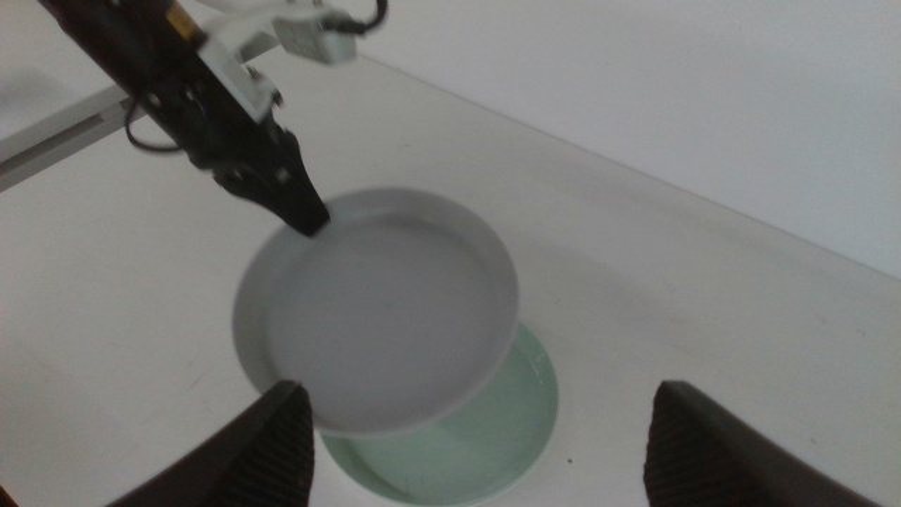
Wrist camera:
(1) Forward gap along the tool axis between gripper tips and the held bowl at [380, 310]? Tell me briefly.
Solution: 11.7 in.
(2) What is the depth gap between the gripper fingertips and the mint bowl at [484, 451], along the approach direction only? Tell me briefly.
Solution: Roughly 11.8 in ahead of the tips.
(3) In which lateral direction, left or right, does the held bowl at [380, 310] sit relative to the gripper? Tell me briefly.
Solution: Left, I think.
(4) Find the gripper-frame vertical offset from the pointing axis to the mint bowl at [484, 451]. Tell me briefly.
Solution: Should be 9.3 in down.
